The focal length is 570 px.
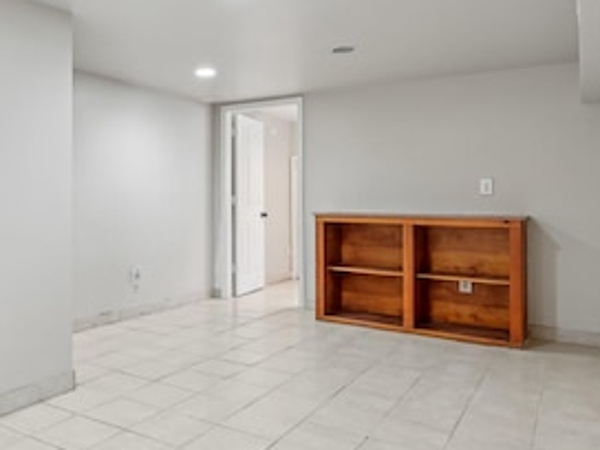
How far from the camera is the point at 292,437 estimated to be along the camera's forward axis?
298cm

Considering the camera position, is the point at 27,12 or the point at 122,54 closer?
the point at 27,12

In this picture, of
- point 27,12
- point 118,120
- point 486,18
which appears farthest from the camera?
point 118,120

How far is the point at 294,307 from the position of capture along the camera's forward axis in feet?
21.0

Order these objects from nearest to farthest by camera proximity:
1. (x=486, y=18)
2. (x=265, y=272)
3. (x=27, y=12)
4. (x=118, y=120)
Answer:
1. (x=27, y=12)
2. (x=486, y=18)
3. (x=118, y=120)
4. (x=265, y=272)

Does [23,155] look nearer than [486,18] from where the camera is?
Yes

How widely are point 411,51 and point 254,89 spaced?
1.85m

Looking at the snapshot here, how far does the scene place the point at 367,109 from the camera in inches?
235

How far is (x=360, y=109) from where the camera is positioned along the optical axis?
19.6 ft

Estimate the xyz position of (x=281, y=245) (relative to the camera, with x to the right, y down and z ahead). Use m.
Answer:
(-0.37, 0.28, 8.60)

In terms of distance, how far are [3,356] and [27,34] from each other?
184 cm

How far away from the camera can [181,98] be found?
6.11 m

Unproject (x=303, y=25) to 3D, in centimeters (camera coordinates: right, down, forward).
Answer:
(-1, -133, 378)

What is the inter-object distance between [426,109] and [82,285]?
360 cm

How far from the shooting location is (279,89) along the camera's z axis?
596cm

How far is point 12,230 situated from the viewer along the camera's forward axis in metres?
2.95

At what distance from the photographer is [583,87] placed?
4.50 m

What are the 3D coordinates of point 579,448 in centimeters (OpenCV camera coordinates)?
(126, 105, 317)

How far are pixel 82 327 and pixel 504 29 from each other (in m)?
4.05

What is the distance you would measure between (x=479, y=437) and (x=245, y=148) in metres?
4.59

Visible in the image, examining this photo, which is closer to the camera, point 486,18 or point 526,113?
point 486,18

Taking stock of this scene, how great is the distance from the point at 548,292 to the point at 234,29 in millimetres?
3486

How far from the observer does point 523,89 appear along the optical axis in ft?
17.7
